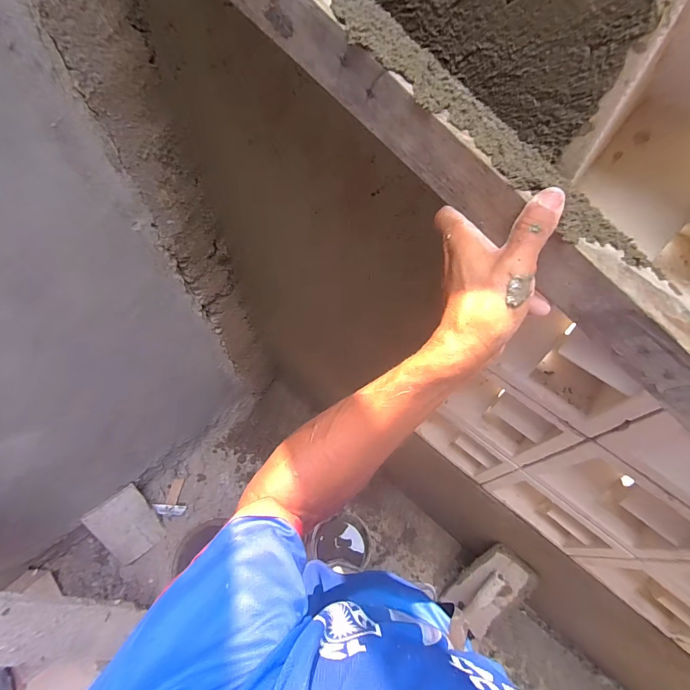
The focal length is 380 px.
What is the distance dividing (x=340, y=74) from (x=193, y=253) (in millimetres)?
583

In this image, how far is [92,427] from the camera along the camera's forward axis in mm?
981

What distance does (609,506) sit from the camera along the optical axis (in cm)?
57.3

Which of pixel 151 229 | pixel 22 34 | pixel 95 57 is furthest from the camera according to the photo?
pixel 151 229

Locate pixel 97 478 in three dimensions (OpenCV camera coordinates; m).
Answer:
(-0.727, 0.390, 1.101)

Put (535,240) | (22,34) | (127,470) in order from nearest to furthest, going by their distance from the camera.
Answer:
(535,240), (22,34), (127,470)

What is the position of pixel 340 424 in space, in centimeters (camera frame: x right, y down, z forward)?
(-0.4, 6.5, 30.7)

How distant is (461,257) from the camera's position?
0.849ft

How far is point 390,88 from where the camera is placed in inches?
10.33

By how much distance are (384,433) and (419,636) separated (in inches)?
7.82

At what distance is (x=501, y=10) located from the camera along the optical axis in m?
0.234

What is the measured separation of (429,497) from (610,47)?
131.1 centimetres

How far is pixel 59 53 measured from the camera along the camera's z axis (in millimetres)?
439

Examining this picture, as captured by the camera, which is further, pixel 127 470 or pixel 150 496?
pixel 150 496

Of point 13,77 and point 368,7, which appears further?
point 13,77

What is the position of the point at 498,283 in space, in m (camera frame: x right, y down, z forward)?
(0.098, -0.040, 0.241)

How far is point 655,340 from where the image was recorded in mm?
260

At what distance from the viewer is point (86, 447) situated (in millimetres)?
1007

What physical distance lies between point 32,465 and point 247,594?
0.954 metres

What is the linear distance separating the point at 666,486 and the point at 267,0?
608mm

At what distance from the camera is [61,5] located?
0.415m

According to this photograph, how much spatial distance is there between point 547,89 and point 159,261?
69.2 cm

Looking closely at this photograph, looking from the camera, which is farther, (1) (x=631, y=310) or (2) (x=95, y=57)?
(2) (x=95, y=57)
